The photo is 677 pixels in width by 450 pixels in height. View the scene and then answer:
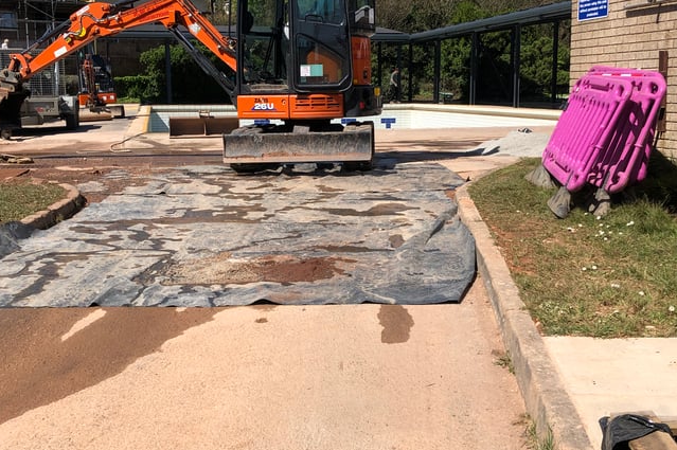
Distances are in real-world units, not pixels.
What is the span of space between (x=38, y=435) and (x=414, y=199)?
6.81 metres

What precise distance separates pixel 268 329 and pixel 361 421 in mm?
1569

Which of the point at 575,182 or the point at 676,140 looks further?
the point at 676,140

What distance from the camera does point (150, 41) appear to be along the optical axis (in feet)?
140

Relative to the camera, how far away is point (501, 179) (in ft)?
35.6

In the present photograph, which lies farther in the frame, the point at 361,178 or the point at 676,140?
the point at 361,178

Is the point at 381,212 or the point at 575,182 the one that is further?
the point at 381,212

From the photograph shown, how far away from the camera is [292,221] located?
8.90m

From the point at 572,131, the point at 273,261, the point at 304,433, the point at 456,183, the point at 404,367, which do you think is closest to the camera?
the point at 304,433

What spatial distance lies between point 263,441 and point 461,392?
122 centimetres

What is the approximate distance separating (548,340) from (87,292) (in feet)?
11.8

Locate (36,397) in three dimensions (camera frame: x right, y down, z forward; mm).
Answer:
(-1744, 997, 4532)

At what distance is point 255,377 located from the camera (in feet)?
15.6

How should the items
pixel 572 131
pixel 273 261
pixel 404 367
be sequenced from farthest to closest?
pixel 572 131 > pixel 273 261 > pixel 404 367

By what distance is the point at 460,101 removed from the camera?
113 feet

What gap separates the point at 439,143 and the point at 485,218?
10835 millimetres

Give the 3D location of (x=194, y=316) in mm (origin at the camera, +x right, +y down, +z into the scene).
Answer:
(-1073, 678, 5843)

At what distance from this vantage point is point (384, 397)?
444cm

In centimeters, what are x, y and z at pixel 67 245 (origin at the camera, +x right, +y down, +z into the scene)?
(-268, 20, 774)

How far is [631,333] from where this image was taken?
478cm

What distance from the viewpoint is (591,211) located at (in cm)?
788

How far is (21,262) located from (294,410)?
3891 millimetres

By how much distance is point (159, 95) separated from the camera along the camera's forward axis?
35682mm
